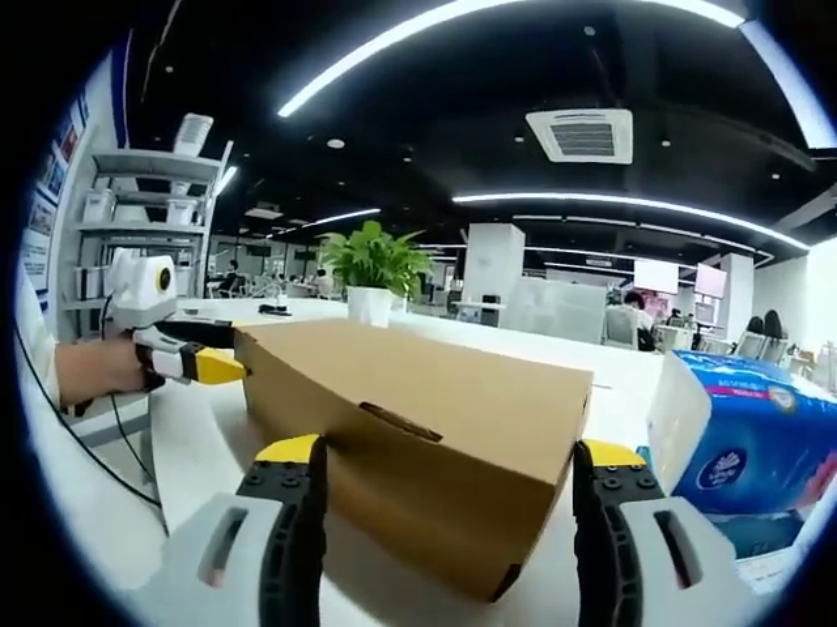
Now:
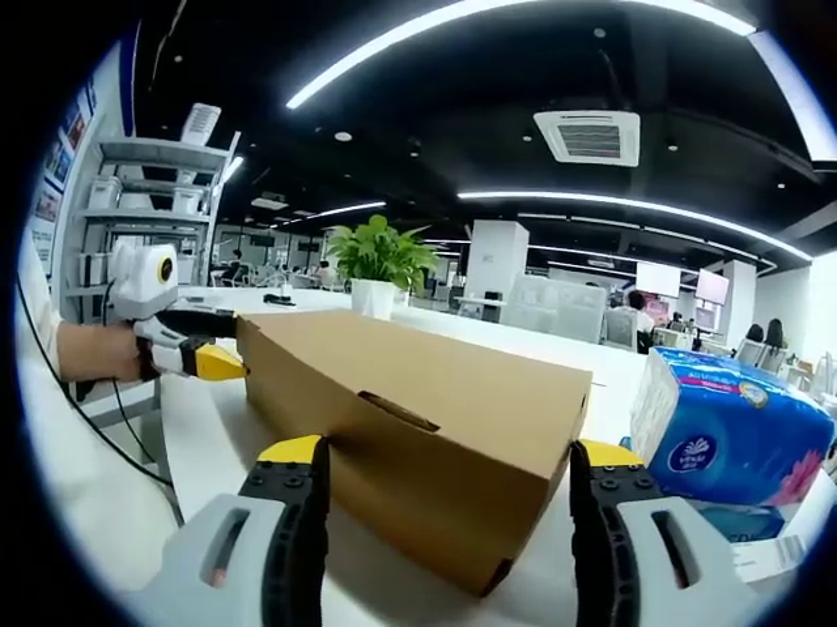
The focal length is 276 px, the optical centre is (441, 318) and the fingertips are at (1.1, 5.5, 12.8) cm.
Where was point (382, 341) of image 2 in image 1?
[380, 349]
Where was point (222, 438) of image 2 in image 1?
[221, 444]
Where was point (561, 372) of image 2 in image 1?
[563, 374]
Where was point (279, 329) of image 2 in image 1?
[275, 340]
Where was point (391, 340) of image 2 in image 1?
[389, 347]
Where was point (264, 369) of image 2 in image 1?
[262, 379]
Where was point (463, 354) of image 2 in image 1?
[463, 359]
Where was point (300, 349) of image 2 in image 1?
[297, 360]
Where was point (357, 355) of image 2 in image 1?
[355, 364]
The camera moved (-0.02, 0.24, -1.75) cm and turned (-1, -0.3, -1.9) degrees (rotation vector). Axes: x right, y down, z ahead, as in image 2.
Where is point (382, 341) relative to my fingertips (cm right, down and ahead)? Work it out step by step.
Match in image 1: (380, 349)
Lens distortion: small
Without the rotation = (380, 349) rotated by (1, 0.3, 1.9) degrees = (381, 342)
Disparity in x = 381 − 382 = -1 px, too small to triangulate
Estimated depth ≈ 19.8 cm
Right of the camera = (x − centre x) × depth / focal length = (382 − 441) × 19.8 / 276 = -4.2 cm
Down from the camera = (y − centre y) × depth / focal length = (341 − 318) × 19.8 / 276 = 1.7 cm
Offset = (right, down, depth) − fingertips = (-4.2, 1.7, 19.8) − (1.1, 5.5, 12.8) = (-5.3, -3.8, 7.0) cm
If I closed now, would that point be between the fingertips? no
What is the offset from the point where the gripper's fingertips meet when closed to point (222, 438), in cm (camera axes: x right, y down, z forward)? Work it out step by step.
Match in image 1: (221, 444)
Lens distortion: too large to triangulate
Estimated depth ≈ 16.0 cm
Right of the camera ≈ -18.4 cm
Down from the camera ≈ 10.1 cm
Offset = (right, down, depth) − fingertips = (-18.4, 10.1, 16.0) − (1.1, 5.5, 12.8) = (-19.5, 4.6, 3.2) cm
If I closed now, would that point be between the fingertips? no
